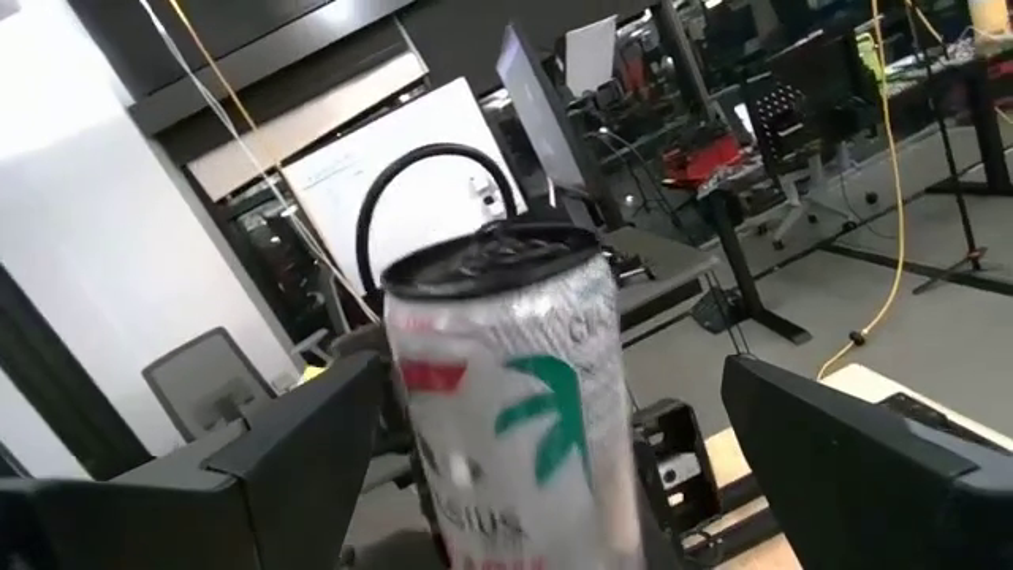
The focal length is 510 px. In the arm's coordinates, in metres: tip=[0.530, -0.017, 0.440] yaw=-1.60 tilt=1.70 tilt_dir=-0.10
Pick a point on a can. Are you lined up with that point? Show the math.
Can: at (507, 395)
Spot straight below the gripper: (565, 371)
Gap right in the image ≈ -0.014 m
Gap up in the image ≈ 0.003 m
Image right, in the arm's axes = (cos(yaw), sin(yaw)) = (cos(-1.60), sin(-1.60)) = (-0.029, -1.000)
Image up, in the arm's axes = (-sin(yaw), cos(yaw)) = (1.000, -0.029)
Move = gap right × image right + gap up × image up = -0.014 × (-0.029, -1.000) + 0.003 × (1.000, -0.029) = (0.003, 0.014) m
Target = tip + move = (0.530, -0.017) + (0.003, 0.014) = (0.533, -0.003) m
Distance to move = √(0.003² + 0.014²) = 0.014 m
Lined up (within 0.02 m)? 0.014 < 0.02, so yes
